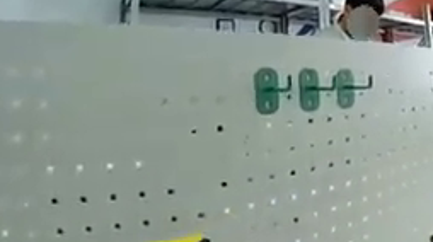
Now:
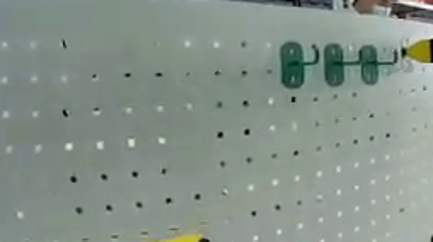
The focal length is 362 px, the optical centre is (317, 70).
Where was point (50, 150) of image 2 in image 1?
[34, 172]
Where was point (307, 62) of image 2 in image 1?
[282, 88]
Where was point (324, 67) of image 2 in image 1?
[299, 92]
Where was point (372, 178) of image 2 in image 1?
[349, 199]
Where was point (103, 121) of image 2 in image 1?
[86, 145]
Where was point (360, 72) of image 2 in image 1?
[336, 96]
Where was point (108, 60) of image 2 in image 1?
[88, 87]
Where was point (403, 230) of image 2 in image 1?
out of view
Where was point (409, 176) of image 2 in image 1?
[388, 196]
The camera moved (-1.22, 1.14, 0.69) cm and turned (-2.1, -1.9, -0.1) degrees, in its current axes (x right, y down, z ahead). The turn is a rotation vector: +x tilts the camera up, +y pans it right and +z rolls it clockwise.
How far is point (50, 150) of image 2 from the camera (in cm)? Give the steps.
Same point in image 1: (34, 172)
Lens distortion: too large to triangulate
Depth by eye ≈ 21.1 cm
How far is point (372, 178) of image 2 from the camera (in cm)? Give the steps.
Same point in image 1: (349, 199)
Lens distortion: too large to triangulate
Depth by eye ≈ 40.1 cm
